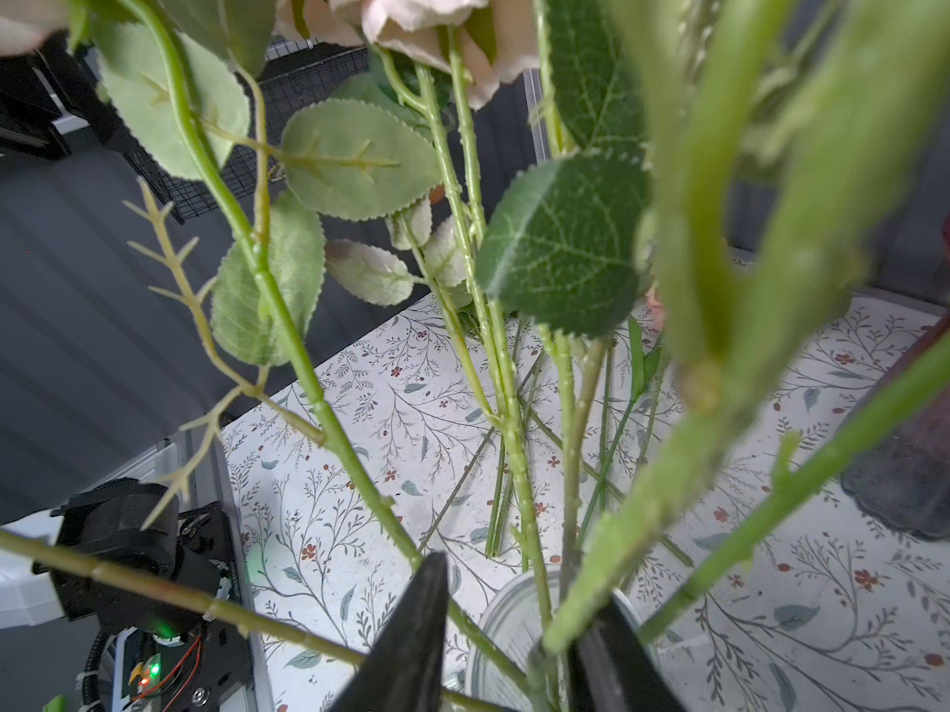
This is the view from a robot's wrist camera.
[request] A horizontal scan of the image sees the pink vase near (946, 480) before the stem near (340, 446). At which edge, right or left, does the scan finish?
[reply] left
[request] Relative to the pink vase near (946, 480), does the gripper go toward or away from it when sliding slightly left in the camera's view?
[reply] away from
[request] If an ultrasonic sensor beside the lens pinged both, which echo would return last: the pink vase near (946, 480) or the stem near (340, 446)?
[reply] the pink vase
